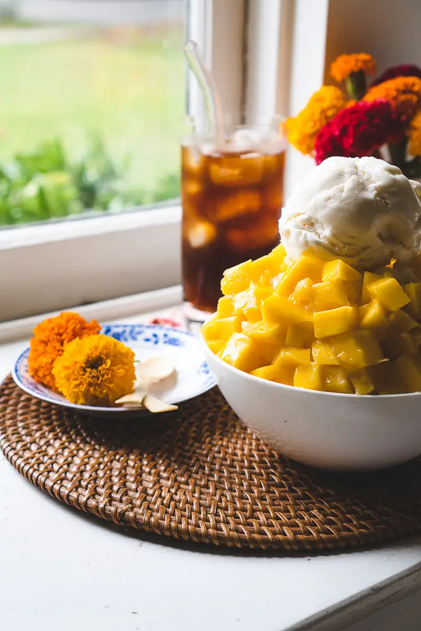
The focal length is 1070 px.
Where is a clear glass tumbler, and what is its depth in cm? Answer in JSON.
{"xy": [228, 207], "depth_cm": 88.3}
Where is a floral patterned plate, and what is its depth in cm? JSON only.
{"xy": [142, 351], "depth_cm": 83.7}
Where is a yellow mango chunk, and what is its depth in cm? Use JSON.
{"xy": [356, 349], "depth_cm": 64.0}
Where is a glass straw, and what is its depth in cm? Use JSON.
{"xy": [206, 88], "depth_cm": 88.9}
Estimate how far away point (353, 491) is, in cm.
68.1
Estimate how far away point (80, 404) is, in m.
0.74
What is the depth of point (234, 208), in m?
0.88
